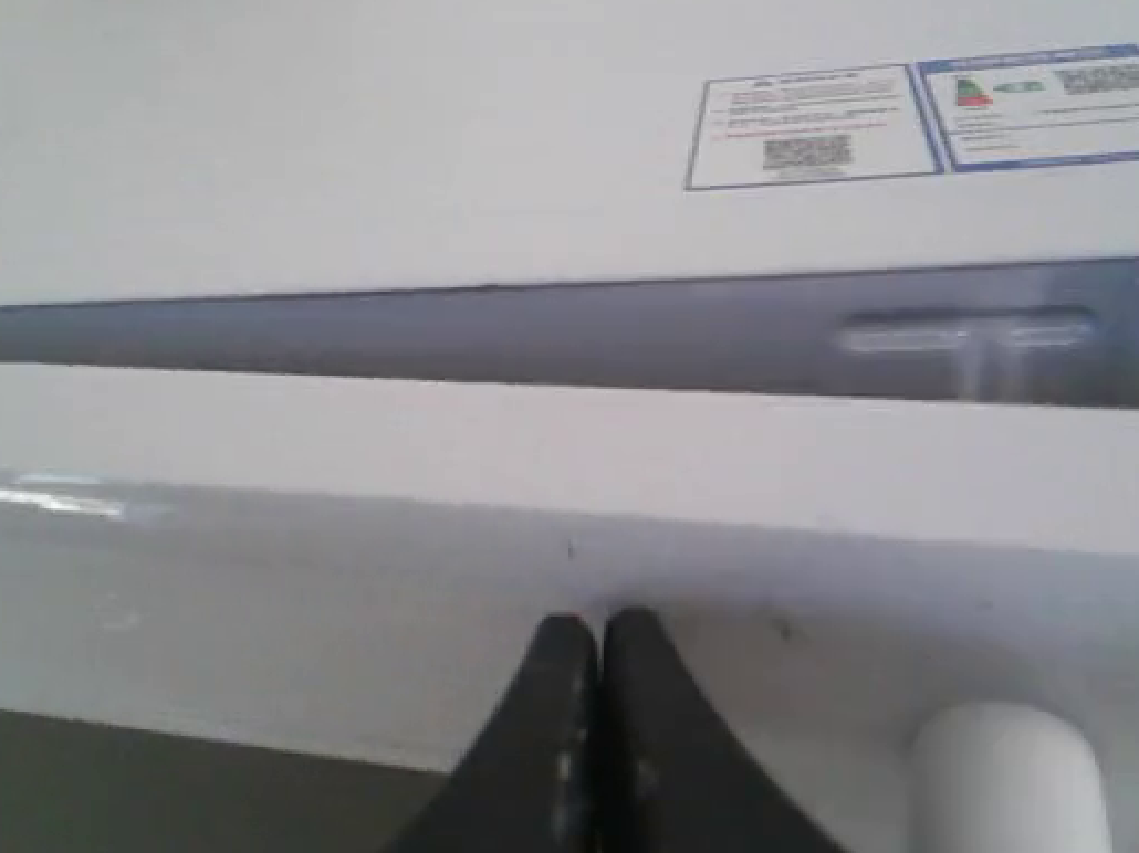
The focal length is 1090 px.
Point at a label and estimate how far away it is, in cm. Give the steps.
Location: (852, 124)
Endpoints: (698, 135), (923, 119)
Size in the image = √((923 − 698)² + (135 − 119)²) = 226 px
True size ≈ 4.5 cm
Distance from the camera = focal length × true size ÷ size in the image = 1090 × 4.5 ÷ 226 = 21.7 cm
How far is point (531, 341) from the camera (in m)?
0.18
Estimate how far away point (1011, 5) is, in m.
0.28
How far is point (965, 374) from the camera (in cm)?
17.2
